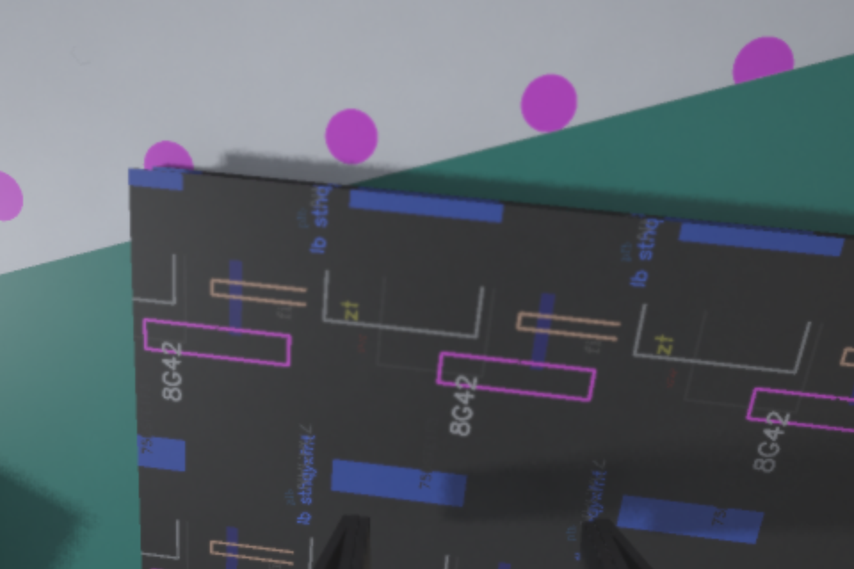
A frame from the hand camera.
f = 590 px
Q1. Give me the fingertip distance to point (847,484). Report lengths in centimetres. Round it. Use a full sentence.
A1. The distance separating point (847,484) from the fingertips is 7 centimetres.

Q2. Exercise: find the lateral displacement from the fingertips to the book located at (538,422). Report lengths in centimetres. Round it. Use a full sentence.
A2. Measured left/right from the fingertips, the book located at (538,422) sits 1 centimetre to the right.

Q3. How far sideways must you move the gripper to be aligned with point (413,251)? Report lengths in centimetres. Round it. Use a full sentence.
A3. The left-right offset of point (413,251) with respect to the end effector is 1 centimetre to the left.

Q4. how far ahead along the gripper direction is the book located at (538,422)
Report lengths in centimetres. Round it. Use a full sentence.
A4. Projected onto the approach axis, the distance from the fingertips to the book located at (538,422) comes to 1 centimetre.

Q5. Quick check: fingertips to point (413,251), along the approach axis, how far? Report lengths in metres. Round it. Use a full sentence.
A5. Counting only the direction the gripper points, point (413,251) is ahead of the jaw tips by 0.01 metres.

